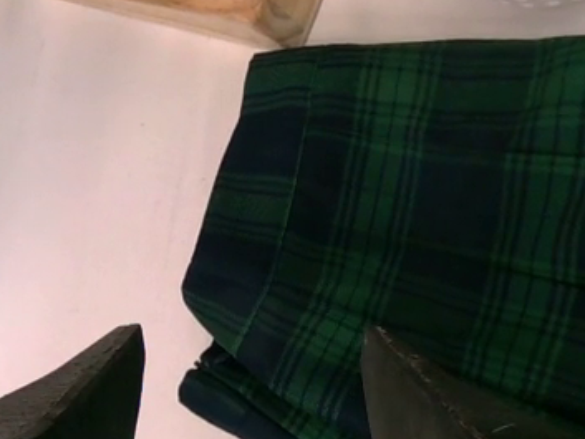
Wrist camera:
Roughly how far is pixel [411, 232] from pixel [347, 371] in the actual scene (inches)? 2.7
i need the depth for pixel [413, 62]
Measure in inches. 11.8
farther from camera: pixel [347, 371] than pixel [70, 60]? No.
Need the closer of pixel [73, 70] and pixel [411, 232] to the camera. pixel [411, 232]
